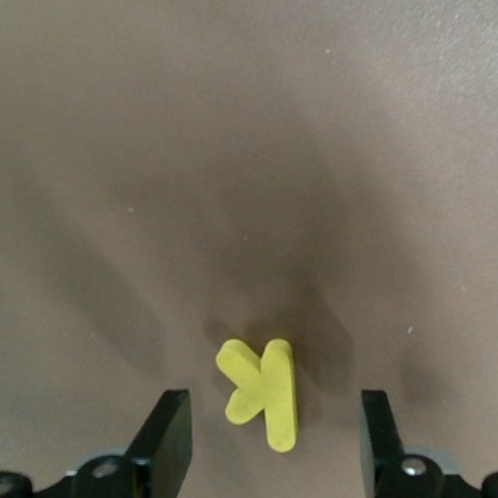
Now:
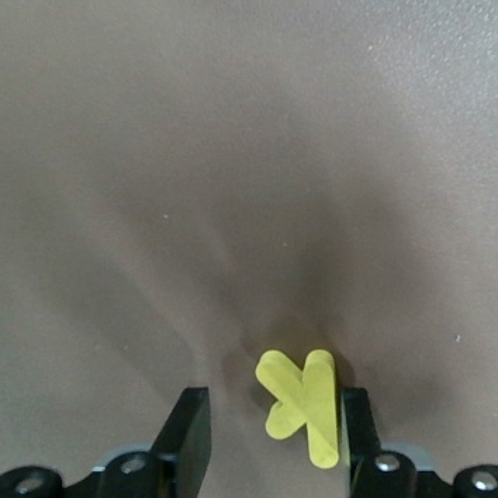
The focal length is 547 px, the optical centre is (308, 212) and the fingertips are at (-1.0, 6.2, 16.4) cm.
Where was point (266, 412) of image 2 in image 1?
[226, 398]
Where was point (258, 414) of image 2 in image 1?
[219, 400]
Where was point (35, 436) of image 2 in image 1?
[4, 420]
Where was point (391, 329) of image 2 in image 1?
[367, 322]
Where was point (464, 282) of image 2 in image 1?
[447, 275]
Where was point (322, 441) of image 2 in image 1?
[279, 425]
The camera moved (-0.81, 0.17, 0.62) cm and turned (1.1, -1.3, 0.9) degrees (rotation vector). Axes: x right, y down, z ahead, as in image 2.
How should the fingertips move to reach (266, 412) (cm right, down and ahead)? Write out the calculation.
In image 1: (226, 398)
Lens distortion: small
Corrected for the turn = (226, 398) rotated by (-1.1, 1.3, -0.9) degrees = (241, 410)
Disparity in x = 241 - 266 = -25 px
Pixels from centre = 241 - 308 = -67 px
Depth = (focal length × move right - pixels from centre × move ahead) / disparity = (547 × (-0.81) - (-67) × 0.62) / (-25) = (-443.07 - (-41.54)) / (-25) = -401.53 / (-25) = 16.1 cm
Right of the camera = (x - centre x) × depth / focal length = (266 - 308) × 16.1 / 547 = -1.2 cm
Down from the camera = (y - centre y) × depth / focal length = (412 - 212) × 16.1 / 547 = 5.9 cm
From the fingertips = (right, down, depth) - fingertips = (-1.2, 5.9, 16.1) - (-1.0, 6.2, 16.4) = (-0.2, -0.3, -0.3) cm
Would closing now pinch that exact spot? yes
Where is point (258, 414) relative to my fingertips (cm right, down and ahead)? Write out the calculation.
In image 1: (219, 400)
Lens distortion: small
Corrected for the turn = (219, 400) rotated by (-1.1, 1.3, -0.9) degrees = (234, 412)
Disparity in x = 234 - 258 = -24 px
Pixels from centre = 234 - 308 = -74 px
Depth = (focal length × move right - pixels from centre × move ahead) / disparity = (547 × (-0.81) - (-74) × 0.62) / (-24) = (-443.07 - (-45.88)) / (-24) = -397.19 / (-24) = 16.5 cm
Right of the camera = (x - centre x) × depth / focal length = (258 - 308) × 16.5 / 547 = -1.5 cm
Down from the camera = (y - centre y) × depth / focal length = (414 - 212) × 16.5 / 547 = 6.1 cm
From the fingertips = (right, down, depth) - fingertips = (-1.5, 6.1, 16.5) - (-1.0, 6.2, 16.4) = (-0.5, -0.1, 0.1) cm
Would closing now pinch that exact spot? yes
